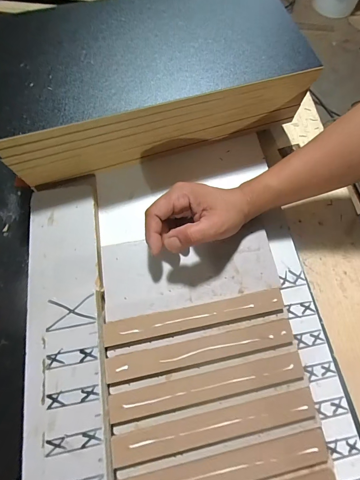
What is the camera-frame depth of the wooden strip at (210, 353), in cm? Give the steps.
Opposite edges: (107, 372), (291, 330)
Physical size across the view ≈ 18.3 cm
Size in the image = √((291 - 107)² + (372 - 330)²) = 189 px
Focal length ≈ 280 px
Distance = focal length × physical size / size in the image = 280 × 18.3 / 189 = 27.1 cm
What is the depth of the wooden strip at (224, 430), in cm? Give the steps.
Opposite edges: (112, 454), (312, 401)
Physical size across the view ≈ 18.2 cm
Size in the image = √((312 - 112)² + (454 - 401)²) = 207 px
Distance = focal length × physical size / size in the image = 280 × 18.2 / 207 = 24.6 cm
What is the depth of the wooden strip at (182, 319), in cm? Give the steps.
Opposite edges: (103, 337), (282, 299)
Physical size across the view ≈ 18.6 cm
Size in the image = √((282 - 103)² + (337 - 299)²) = 183 px
Distance = focal length × physical size / size in the image = 280 × 18.6 / 183 = 28.5 cm
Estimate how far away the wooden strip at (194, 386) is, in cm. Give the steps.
Opposite edges: (108, 411), (300, 363)
Physical size across the view ≈ 18.4 cm
Size in the image = √((300 - 108)² + (411 - 363)²) = 198 px
Distance = focal length × physical size / size in the image = 280 × 18.4 / 198 = 26.0 cm
